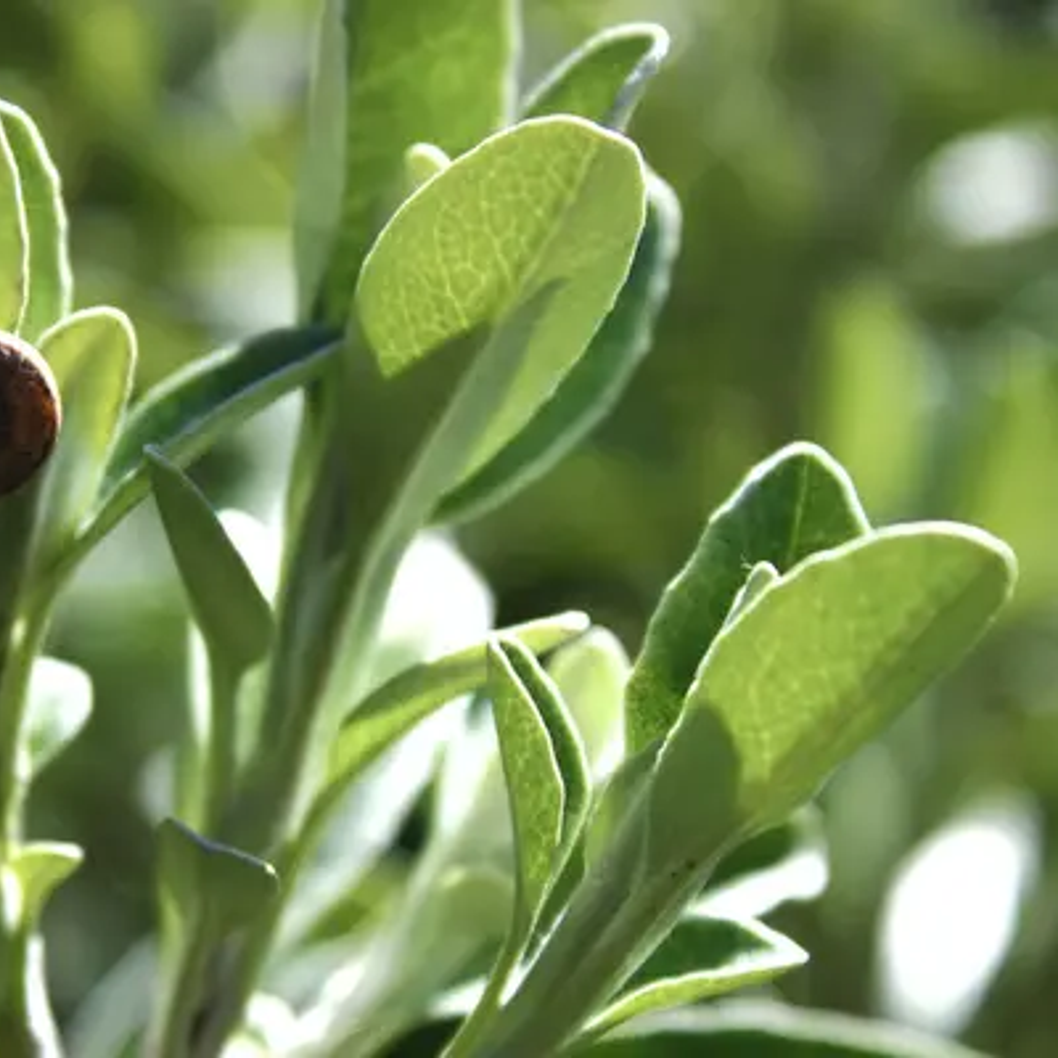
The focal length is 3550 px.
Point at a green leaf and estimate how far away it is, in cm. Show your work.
Location: (585, 371)
Opposite edges: (474, 517), (681, 223)
Size in pixels = sqrt((681 - 474)^2 + (517 - 223)^2) = 360 px
Actual size ≈ 2.4 cm
Distance = focal length * actual size / size in pixels = 3550 * 2.4 / 360 = 23.7 cm
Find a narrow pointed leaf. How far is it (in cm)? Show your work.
Location: (527, 829)
Opposite edges: (469, 1051), (532, 659)
Size in pixels = sqrt((532 - 469)^2 + (1051 - 659)^2) = 397 px
Actual size ≈ 2.2 cm
Distance = focal length * actual size / size in pixels = 3550 * 2.2 / 397 = 19.7 cm
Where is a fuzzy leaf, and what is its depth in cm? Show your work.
Location: (720, 567)
Opposite edges: (628, 749), (829, 456)
Size in pixels = sqrt((829 - 628)^2 + (749 - 456)^2) = 355 px
Actual size ≈ 2.1 cm
Distance = focal length * actual size / size in pixels = 3550 * 2.1 / 355 = 21.0 cm
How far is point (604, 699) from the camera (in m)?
0.236
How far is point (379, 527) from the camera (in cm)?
21.5
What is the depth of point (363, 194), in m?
0.226
